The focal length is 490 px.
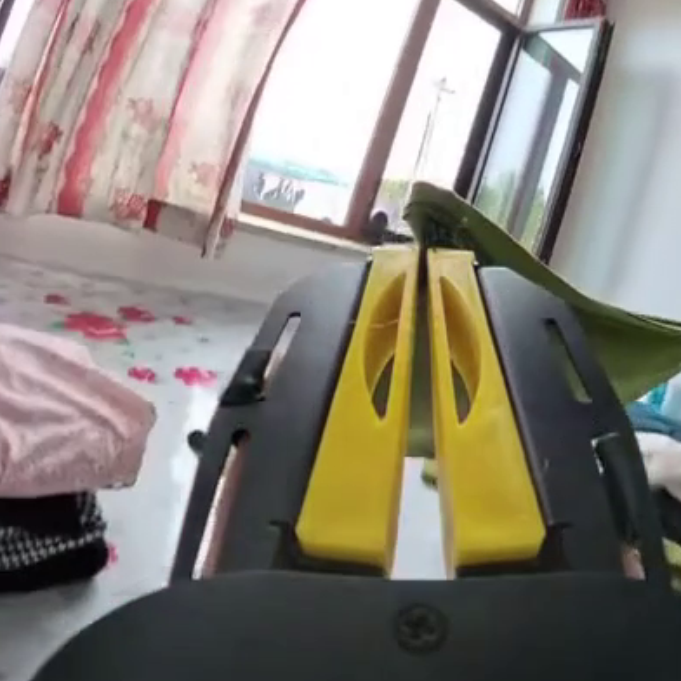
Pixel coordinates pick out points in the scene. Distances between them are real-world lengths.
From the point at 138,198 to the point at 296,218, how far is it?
835 millimetres

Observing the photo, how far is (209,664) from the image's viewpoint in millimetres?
51

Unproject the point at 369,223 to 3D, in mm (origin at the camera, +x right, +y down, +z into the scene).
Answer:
(152, -649, 2671)

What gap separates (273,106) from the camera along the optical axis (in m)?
2.159

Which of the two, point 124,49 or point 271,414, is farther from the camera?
point 124,49

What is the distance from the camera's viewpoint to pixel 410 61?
236.7 cm

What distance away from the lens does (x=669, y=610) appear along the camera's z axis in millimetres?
47

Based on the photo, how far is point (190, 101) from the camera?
1.778 m

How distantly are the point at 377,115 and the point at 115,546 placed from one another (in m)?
2.338

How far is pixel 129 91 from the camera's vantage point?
166.9 centimetres

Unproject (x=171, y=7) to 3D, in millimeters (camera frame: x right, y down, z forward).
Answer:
(-729, -1256, 1598)

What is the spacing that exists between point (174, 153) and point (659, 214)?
7.797 ft

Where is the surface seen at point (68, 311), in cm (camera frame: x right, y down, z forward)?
(-95.1, -6.6, 159.7)

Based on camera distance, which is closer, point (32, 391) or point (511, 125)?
point (32, 391)

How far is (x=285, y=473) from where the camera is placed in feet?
0.251

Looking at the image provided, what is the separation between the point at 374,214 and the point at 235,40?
4.041 ft

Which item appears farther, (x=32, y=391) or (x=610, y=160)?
(x=610, y=160)

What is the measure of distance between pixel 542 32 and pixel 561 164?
951mm

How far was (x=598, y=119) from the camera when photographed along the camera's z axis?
2.426 m

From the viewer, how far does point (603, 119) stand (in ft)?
7.873

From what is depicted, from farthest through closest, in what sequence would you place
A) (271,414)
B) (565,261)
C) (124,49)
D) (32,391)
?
(565,261), (124,49), (32,391), (271,414)

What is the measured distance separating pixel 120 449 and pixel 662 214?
2594 mm

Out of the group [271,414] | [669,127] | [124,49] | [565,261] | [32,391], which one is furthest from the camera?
[565,261]
